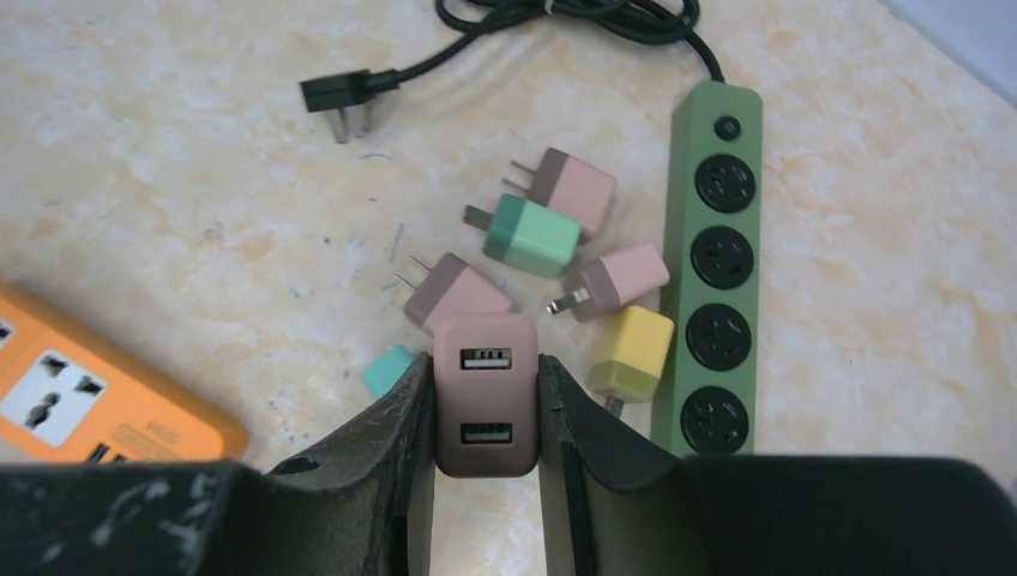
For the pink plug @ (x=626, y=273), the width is 1.0 inches.
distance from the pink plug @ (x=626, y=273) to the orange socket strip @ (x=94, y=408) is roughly 10.2 inches
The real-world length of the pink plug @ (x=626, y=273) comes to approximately 2.6 inches.
